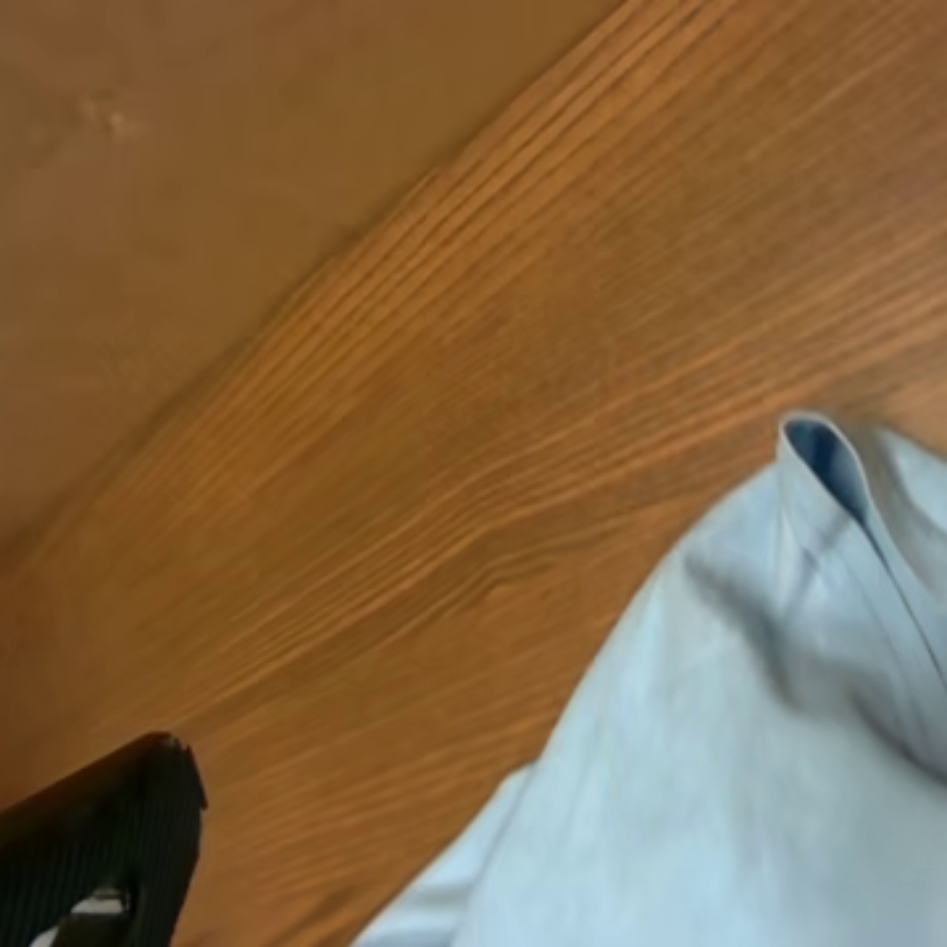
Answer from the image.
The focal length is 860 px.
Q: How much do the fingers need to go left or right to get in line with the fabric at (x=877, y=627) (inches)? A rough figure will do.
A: right: 3
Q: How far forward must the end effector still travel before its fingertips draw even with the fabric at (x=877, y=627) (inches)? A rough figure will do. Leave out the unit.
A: 5
